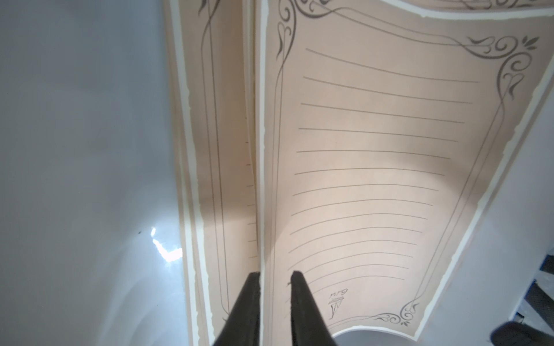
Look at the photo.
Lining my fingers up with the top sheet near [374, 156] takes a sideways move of 6.4 centimetres to the right.
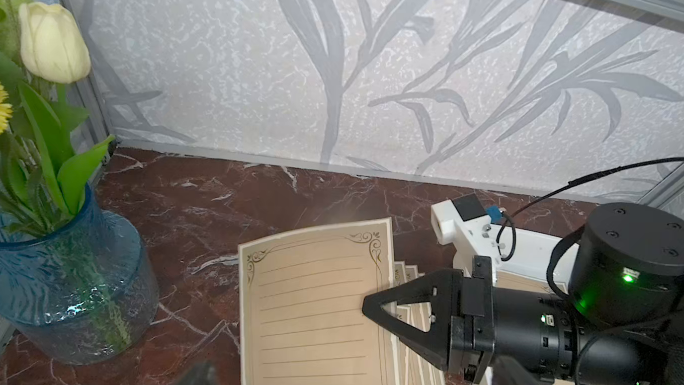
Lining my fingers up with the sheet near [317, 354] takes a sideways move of 3.0 centimetres to the left.
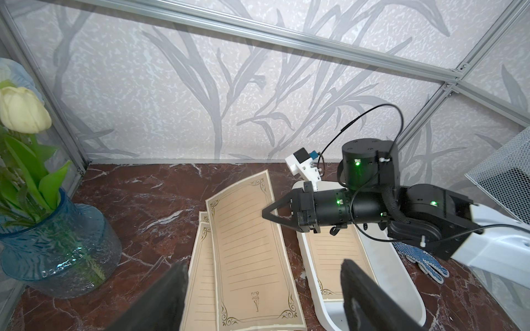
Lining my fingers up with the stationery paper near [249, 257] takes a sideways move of 2.8 centimetres to the left.
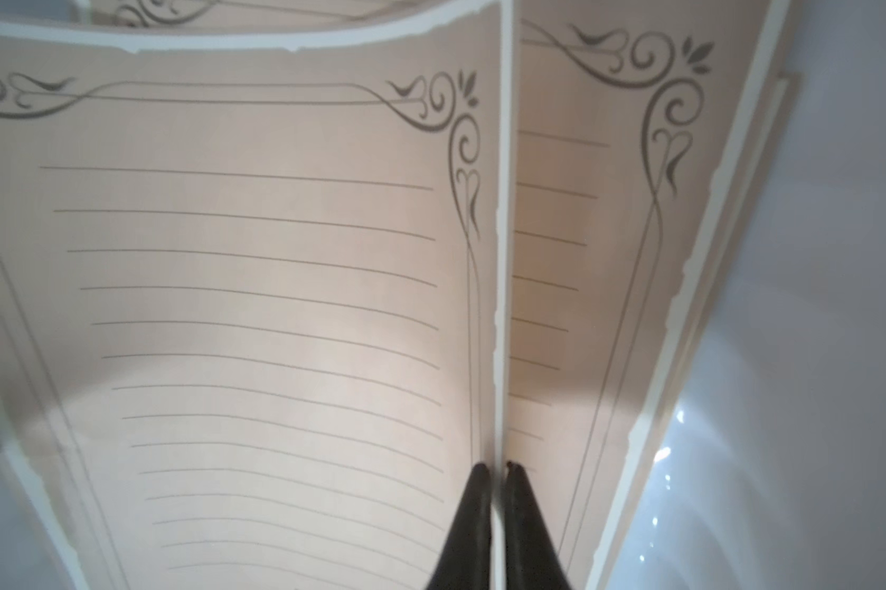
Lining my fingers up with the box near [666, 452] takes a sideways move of 5.0 centimetres to the right.
